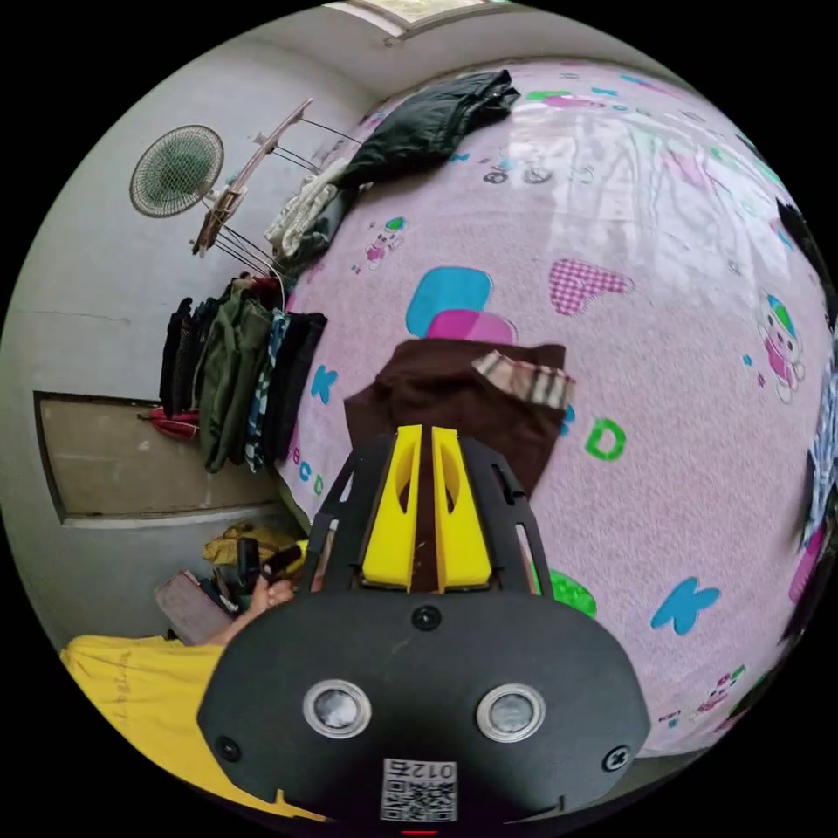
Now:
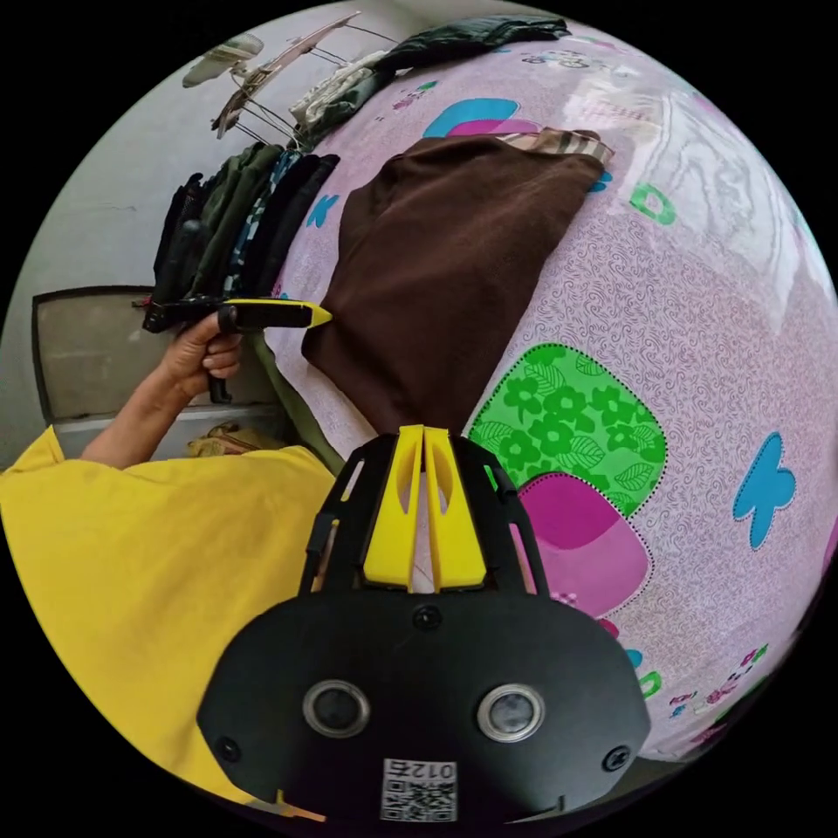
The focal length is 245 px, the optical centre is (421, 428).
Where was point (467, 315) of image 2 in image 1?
hidden
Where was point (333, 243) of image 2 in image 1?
[343, 431]
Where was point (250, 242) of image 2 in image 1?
[263, 415]
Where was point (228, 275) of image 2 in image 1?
[248, 442]
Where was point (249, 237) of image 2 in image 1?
[261, 411]
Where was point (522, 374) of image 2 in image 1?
hidden
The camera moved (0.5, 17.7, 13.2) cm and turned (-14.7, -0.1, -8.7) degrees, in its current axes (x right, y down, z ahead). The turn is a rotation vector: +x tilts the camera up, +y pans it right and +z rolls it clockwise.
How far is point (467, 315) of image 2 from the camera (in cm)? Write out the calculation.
In image 1: hidden, so can't triangulate
Depth ≈ 18.5 cm
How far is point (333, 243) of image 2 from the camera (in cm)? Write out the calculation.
In image 1: (343, 431)
Lens distortion: too large to triangulate
Depth ≈ 33.4 cm
